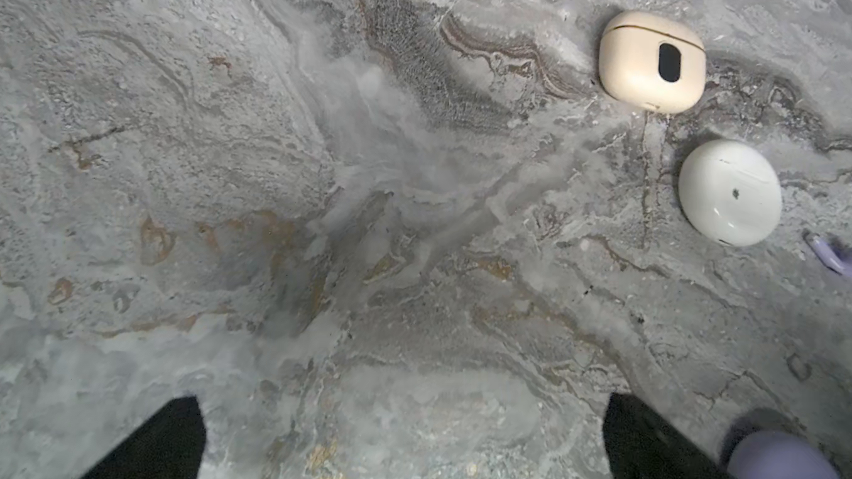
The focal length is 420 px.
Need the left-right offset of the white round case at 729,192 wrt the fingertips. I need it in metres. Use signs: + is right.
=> 0.153
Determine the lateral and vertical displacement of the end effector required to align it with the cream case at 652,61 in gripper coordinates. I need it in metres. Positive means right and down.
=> 0.120, -0.045
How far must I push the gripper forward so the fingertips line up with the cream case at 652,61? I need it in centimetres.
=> 14.2
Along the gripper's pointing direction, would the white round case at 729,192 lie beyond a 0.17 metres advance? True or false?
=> false
